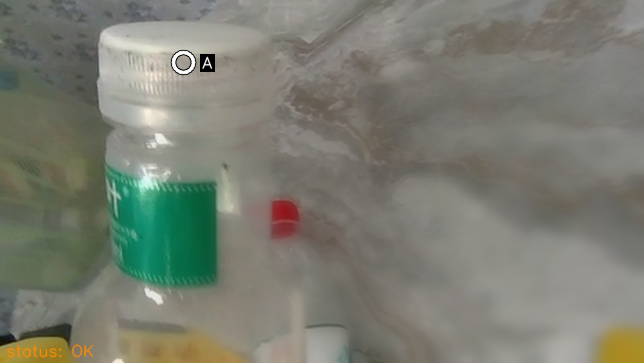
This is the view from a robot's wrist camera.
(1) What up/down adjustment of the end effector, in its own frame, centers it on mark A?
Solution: up: 42 mm
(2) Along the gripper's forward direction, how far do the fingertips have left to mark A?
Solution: about 39 mm
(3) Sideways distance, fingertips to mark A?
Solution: left: 31 mm
